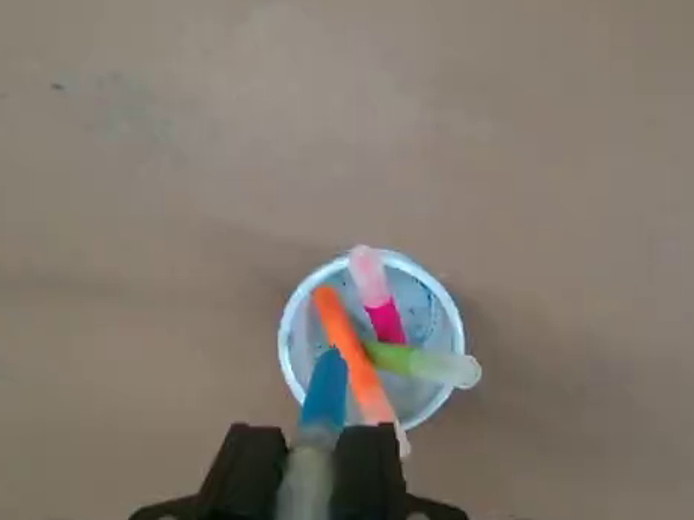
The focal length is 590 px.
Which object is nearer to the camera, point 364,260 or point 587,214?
point 364,260

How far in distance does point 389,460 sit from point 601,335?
287 mm

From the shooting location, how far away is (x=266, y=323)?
0.38m

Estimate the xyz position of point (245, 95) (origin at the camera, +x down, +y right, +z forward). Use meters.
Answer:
(-0.103, -0.064, 0.367)

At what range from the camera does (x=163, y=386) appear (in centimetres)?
38.9

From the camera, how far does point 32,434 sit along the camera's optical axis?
0.40m

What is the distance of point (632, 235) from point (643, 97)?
8.4 cm

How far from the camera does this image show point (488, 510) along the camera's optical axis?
1.260 ft

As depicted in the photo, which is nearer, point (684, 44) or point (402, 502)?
point (402, 502)

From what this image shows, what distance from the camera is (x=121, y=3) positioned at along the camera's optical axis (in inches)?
14.44

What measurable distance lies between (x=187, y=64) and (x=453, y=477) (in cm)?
31.7

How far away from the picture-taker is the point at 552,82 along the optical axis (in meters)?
0.35

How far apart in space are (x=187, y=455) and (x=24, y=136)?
0.24m

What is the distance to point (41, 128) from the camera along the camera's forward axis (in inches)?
14.85

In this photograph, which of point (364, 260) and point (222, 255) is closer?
point (364, 260)

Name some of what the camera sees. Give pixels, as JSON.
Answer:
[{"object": "blue pen", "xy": [322, 397]}]

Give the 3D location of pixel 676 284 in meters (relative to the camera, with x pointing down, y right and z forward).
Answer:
(0.015, 0.207, 0.362)

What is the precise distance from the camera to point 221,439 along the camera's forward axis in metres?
0.39
